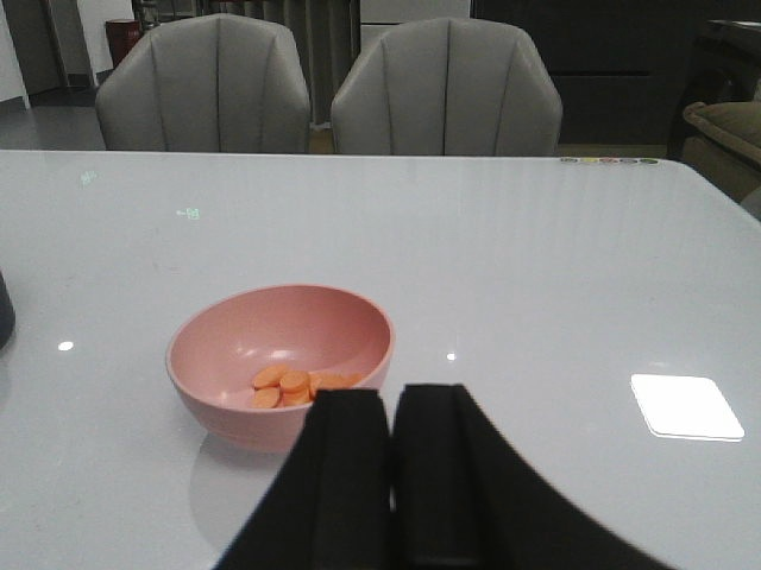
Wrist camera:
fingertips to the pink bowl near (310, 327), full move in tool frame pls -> 0.053 m to the left, then 0.115 m down, then 0.282 m forward.
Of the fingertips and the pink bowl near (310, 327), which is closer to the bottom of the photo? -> The fingertips.
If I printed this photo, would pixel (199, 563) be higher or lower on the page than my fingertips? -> Lower.
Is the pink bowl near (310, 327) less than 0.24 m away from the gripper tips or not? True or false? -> False.
